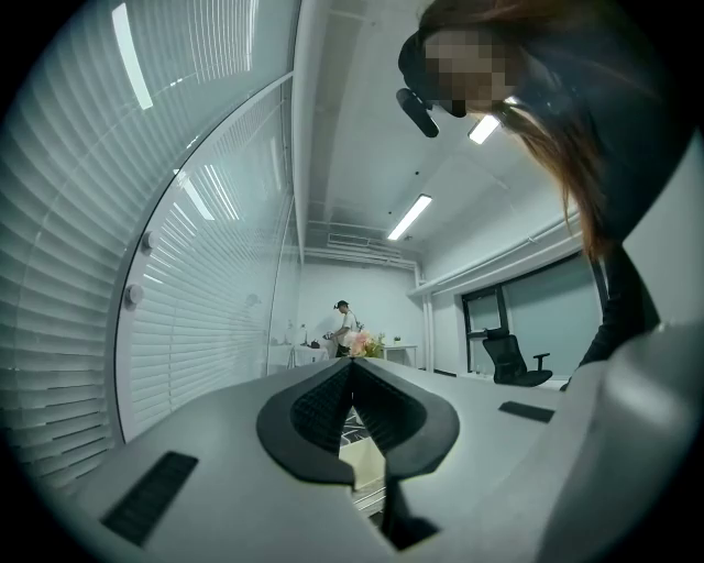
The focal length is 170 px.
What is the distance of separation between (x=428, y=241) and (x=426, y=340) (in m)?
2.491

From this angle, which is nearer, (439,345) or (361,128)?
(361,128)

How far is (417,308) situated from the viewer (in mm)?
4093

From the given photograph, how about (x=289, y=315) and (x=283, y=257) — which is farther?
(x=289, y=315)

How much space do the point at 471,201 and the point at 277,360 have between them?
13.262 feet

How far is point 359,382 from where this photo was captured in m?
0.095

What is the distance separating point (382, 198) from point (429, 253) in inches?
77.53

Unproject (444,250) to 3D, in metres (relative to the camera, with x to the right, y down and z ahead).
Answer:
(2.128, -0.679, 3.465)

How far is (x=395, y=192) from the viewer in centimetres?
272.2

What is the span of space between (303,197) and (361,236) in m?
1.877

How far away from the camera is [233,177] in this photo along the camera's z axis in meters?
0.451

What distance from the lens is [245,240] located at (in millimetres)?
666

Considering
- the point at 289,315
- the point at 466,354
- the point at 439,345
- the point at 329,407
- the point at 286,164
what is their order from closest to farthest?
the point at 329,407
the point at 286,164
the point at 289,315
the point at 466,354
the point at 439,345

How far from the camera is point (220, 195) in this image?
0.404m

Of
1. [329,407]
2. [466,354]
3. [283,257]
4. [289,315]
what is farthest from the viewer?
[466,354]

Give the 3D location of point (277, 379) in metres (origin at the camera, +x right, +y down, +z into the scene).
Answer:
(-0.038, 0.051, 0.073)

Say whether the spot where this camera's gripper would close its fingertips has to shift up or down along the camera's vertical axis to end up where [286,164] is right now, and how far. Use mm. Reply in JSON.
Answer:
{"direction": "up", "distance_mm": 954}

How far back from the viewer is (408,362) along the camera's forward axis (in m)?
3.532

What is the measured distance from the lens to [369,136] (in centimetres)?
181.3

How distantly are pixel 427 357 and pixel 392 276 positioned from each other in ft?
7.251

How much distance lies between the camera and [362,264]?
4.152 metres

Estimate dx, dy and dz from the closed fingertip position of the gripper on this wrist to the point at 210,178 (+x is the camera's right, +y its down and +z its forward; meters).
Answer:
(-0.393, -0.331, 0.221)

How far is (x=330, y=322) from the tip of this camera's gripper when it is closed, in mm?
3589

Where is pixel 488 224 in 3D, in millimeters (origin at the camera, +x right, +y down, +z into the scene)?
(2469, -991, 2406)

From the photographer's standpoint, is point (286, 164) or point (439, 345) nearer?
point (286, 164)

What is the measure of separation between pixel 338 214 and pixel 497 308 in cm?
363.7

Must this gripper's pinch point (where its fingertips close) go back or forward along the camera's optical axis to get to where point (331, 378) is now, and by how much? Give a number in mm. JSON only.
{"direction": "back", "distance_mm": 27}
